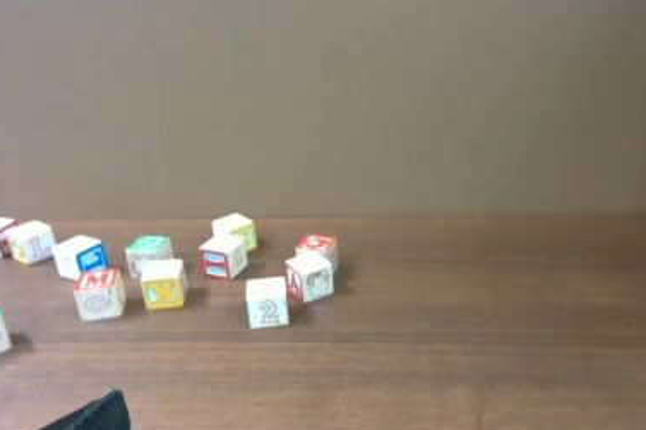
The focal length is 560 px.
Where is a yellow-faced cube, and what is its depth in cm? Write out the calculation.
Pixel: (160, 271)
Edges: (163, 259), (163, 307)
Apparent size = 307 - 259 = 48 px
Actual size: about 4.0 cm
Distance = focal length * actual size / apparent size = 560 * 4.0 / 48 = 46.7 cm
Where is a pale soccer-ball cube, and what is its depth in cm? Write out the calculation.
Pixel: (268, 302)
Edges: (264, 278), (269, 325)
Apparent size = sqrt((269 - 264)^2 + (325 - 278)^2) = 47 px
Actual size: about 3.8 cm
Distance = focal length * actual size / apparent size = 560 * 3.8 / 47 = 45.3 cm
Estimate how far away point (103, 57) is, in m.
0.557
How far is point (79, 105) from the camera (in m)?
0.576
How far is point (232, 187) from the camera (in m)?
0.620
